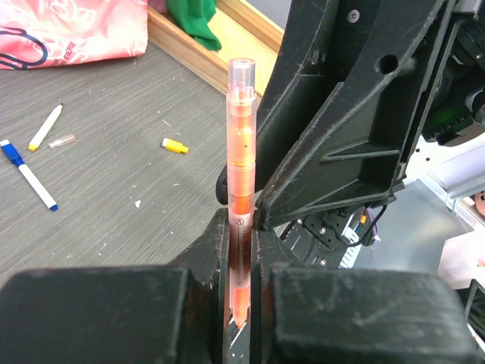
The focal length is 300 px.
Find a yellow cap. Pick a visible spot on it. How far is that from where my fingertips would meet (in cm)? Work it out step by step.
Where the fingertips would meet: pixel (238, 217), depth ≈ 14.9 cm
Yellow cap: pixel (169, 144), depth ≈ 47.0 cm
Forward = object depth − fingertip depth = 47.0 − 14.9 = 32.1 cm
Right of the fingertips ≈ -11.4 cm
Down from the fingertips ≈ -7.9 cm
Straight-line distance = √(forward² + right² + down²) = √(32.1² + (-11.4)² + (-7.9)²) = 35.0 cm
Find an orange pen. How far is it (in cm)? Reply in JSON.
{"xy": [241, 94], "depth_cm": 8.8}
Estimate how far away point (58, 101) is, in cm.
43.6
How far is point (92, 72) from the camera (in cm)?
48.1
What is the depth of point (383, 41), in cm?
11.7
